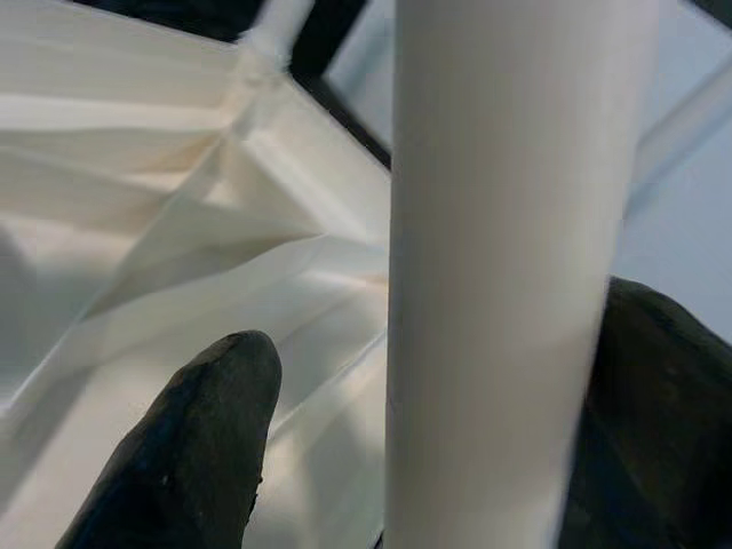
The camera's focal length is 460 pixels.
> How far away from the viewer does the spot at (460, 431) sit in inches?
about 2.9 in
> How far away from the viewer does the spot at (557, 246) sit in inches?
about 2.6 in
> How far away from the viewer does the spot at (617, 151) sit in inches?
about 2.6 in
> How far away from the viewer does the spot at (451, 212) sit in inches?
about 2.7 in
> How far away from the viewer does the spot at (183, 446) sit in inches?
about 2.4 in
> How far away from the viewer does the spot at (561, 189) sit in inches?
about 2.5 in
